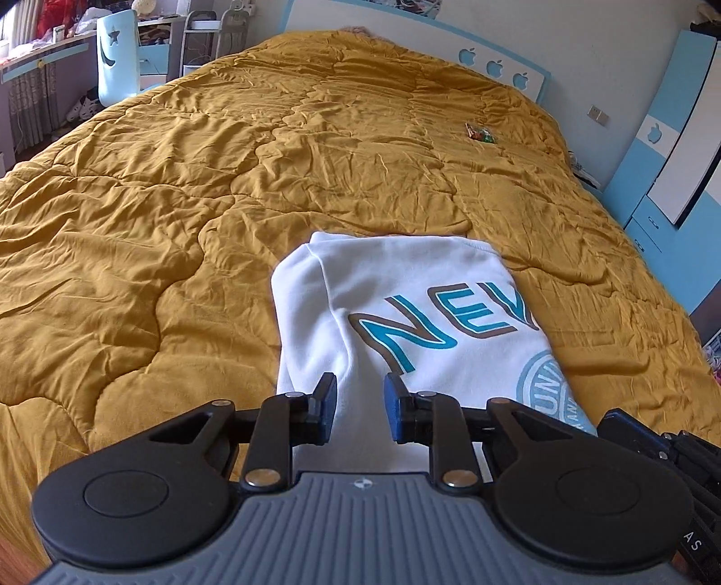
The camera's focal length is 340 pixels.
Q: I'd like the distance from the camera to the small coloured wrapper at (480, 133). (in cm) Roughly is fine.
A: Maybe 104cm.
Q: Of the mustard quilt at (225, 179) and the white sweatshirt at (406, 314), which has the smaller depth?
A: Closer: the white sweatshirt
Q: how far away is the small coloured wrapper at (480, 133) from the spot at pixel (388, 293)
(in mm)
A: Looks like 1024mm.
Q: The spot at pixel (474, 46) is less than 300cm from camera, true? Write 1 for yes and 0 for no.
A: 1
